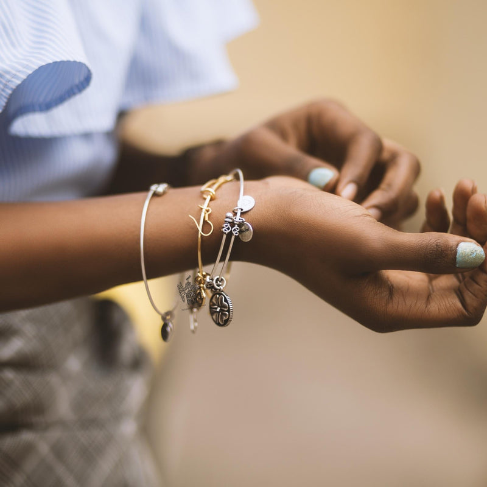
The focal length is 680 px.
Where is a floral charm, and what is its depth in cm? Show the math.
Location: (221, 308)
Edges: (218, 291), (223, 325)
Size in pixels = sqrt((223 - 218)^2 + (325 - 291)^2) = 34 px
True size ≈ 1.7 cm
Depth = focal length * true size / size in pixels = 680 * 1.7 / 34 = 34.0 cm
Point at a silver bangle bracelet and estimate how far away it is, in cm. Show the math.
Location: (166, 314)
Edges: (150, 186), (165, 341)
Size in pixels = sqrt((165 - 150)^2 + (341 - 186)^2) = 156 px
True size ≈ 8.0 cm
Depth = focal length * true size / size in pixels = 680 * 8.0 / 156 = 34.9 cm
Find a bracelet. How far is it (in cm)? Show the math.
Location: (203, 218)
Edges: (192, 332), (213, 179)
Size in pixels = sqrt((213 - 192)^2 + (332 - 179)^2) = 154 px
True size ≈ 7.6 cm
Depth = focal length * true size / size in pixels = 680 * 7.6 / 154 = 33.6 cm
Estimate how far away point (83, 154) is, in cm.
38.8
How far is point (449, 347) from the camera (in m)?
0.519
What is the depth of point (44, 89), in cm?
33.0
